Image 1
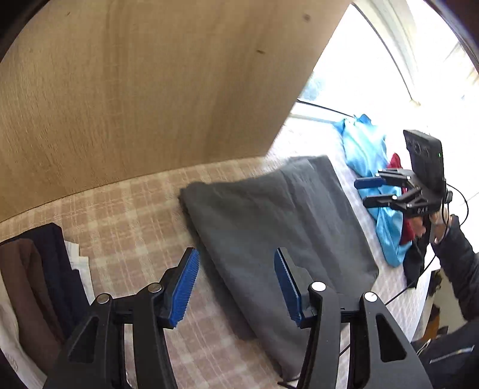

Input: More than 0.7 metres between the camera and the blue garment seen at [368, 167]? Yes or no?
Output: No
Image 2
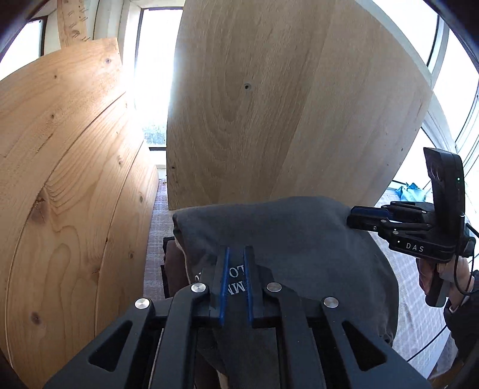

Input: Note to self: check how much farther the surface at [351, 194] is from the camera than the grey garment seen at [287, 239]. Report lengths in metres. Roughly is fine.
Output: 0.20 metres
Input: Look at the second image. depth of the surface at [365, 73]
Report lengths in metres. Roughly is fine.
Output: 0.15 metres
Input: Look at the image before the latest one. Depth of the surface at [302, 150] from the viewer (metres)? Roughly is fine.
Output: 0.35 metres
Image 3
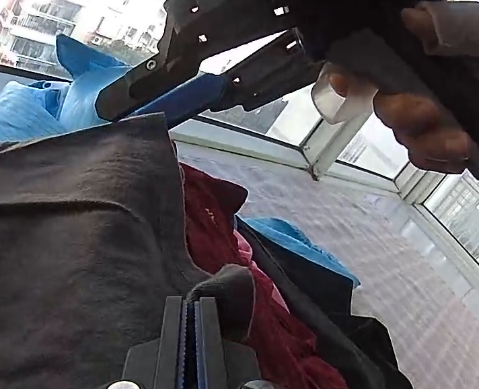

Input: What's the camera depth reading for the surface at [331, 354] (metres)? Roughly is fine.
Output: 0.25 metres
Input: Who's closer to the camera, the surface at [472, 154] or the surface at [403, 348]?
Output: The surface at [472, 154]
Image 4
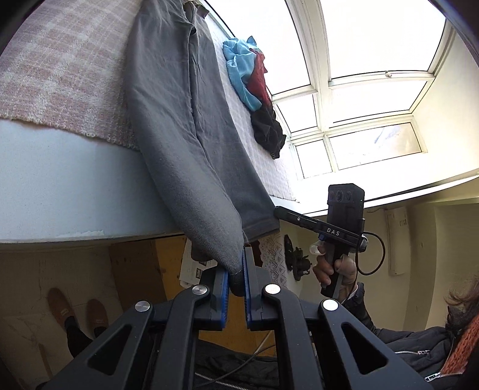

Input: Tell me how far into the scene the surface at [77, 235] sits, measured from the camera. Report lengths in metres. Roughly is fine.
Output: 0.08 metres
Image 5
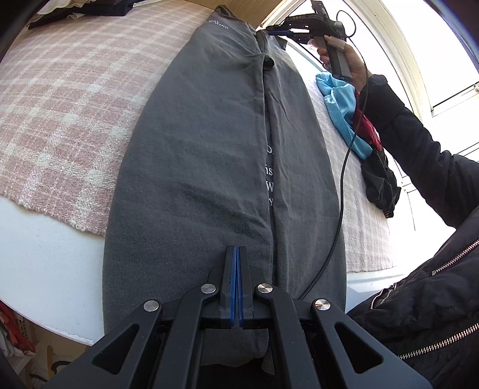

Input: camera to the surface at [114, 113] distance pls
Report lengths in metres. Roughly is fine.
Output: 0.10 metres
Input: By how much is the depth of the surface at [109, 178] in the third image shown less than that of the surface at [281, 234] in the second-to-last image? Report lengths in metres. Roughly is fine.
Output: 0.93 metres
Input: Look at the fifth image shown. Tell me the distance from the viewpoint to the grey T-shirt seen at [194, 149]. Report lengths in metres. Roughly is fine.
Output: 0.12 metres
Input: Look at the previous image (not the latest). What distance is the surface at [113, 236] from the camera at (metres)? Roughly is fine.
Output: 0.10 metres
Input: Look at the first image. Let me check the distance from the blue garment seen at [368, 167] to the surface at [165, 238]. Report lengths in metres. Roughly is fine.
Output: 0.40 metres
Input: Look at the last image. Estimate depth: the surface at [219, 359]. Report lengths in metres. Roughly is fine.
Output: 0.09 metres
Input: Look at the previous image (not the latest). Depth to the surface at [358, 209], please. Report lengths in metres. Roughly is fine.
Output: 0.26 metres
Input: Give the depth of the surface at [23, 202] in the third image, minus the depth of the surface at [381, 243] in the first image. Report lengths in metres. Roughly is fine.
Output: -0.16 metres
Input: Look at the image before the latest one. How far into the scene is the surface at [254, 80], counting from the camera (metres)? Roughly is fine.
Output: 0.48 metres
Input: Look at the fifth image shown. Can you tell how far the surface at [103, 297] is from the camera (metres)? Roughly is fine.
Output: 0.07 metres
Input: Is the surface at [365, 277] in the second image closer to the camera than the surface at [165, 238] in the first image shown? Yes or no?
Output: Yes
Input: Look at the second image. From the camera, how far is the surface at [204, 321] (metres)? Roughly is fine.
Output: 0.06 metres
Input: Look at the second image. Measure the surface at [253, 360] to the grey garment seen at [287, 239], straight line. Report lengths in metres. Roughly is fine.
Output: 0.09 metres
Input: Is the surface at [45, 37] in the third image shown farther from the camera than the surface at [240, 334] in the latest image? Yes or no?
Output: Yes
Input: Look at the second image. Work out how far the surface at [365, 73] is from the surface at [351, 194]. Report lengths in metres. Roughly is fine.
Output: 0.25 metres
